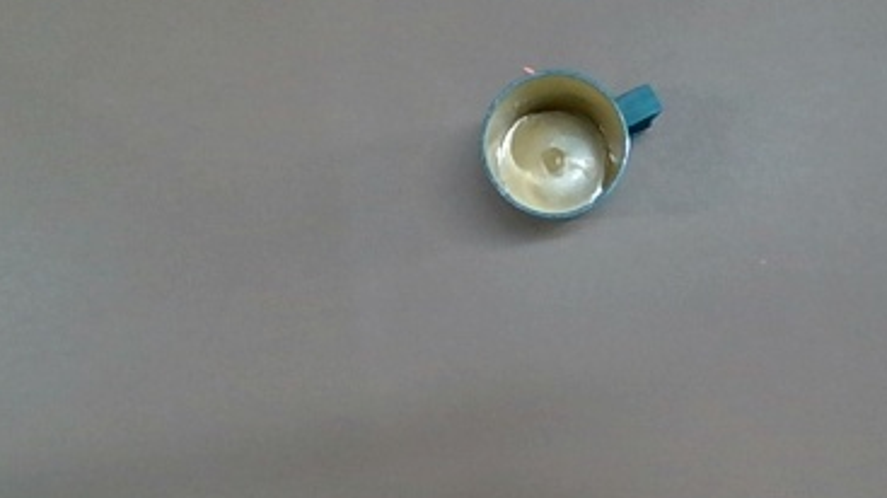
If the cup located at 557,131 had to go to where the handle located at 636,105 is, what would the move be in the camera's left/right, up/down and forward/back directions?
Right by 4.9 cm; up by 1.2 cm; back by 2.4 cm.
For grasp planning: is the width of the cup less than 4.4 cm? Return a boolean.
False
